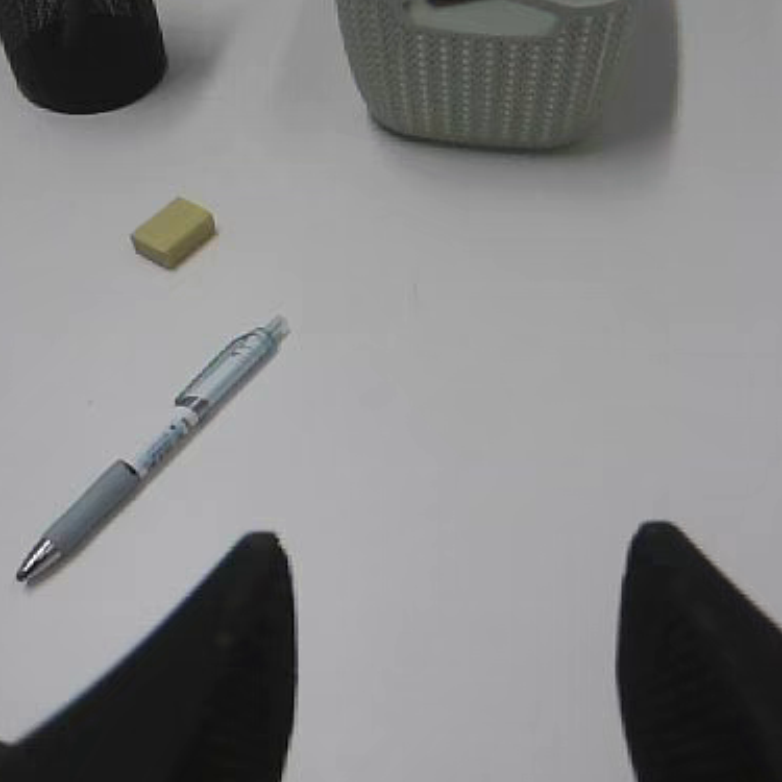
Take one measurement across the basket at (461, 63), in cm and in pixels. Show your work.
Actual span: about 12.9 cm
Opposite edges: (345, 41), (622, 41)
Apparent span = 622 - 345 = 277 px
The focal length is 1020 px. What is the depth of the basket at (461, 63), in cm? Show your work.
Distance from the camera = focal length * actual span / apparent span = 1020 * 12.9 / 277 = 47.5 cm
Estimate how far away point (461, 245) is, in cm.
47.6
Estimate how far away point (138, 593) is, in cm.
36.4
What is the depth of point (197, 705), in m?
0.082
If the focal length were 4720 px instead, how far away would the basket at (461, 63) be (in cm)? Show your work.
Distance from the camera = focal length * actual span / apparent span = 4720 * 12.9 / 277 = 219.8 cm
